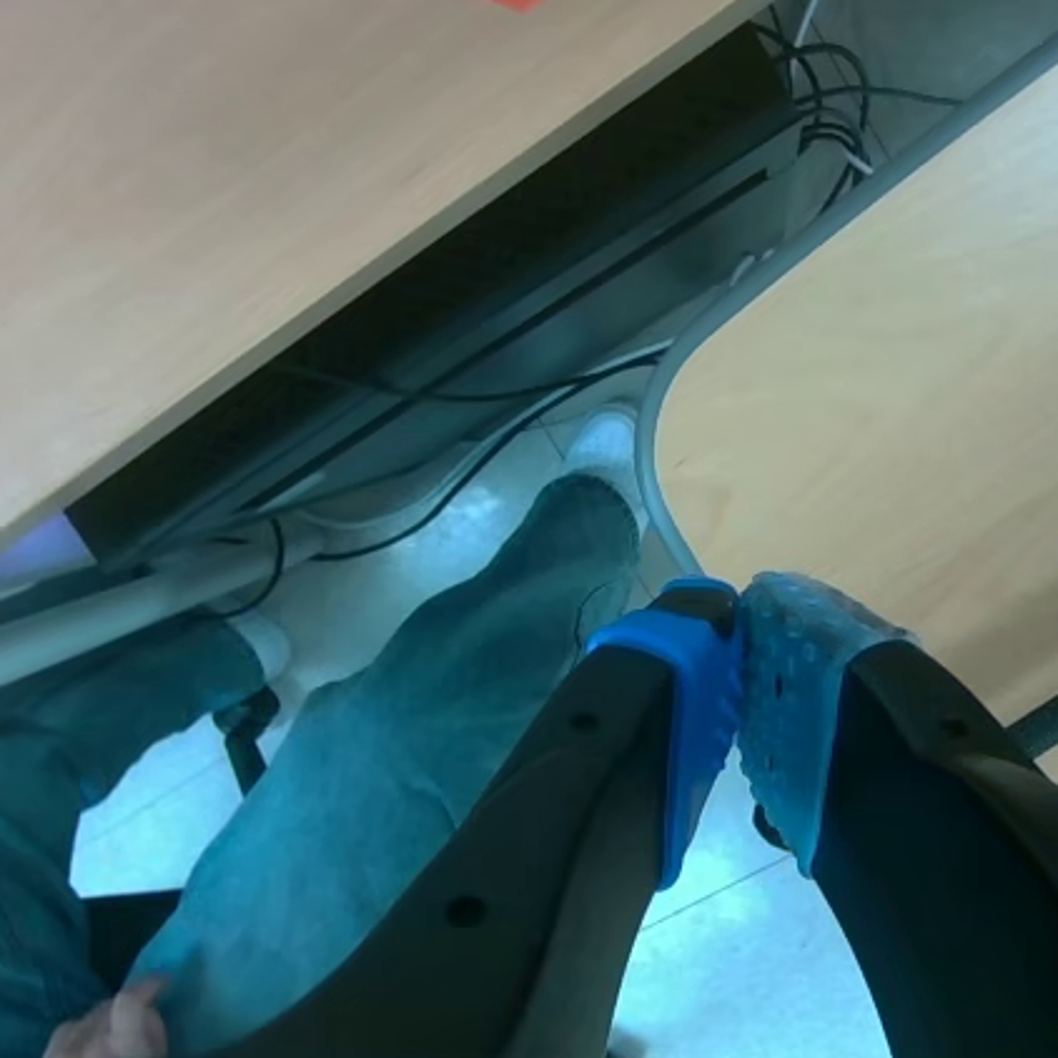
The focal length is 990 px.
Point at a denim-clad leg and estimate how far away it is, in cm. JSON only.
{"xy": [394, 748], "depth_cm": 66.2}
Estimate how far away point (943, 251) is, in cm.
32.6
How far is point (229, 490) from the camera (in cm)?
57.6
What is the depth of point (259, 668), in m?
1.128
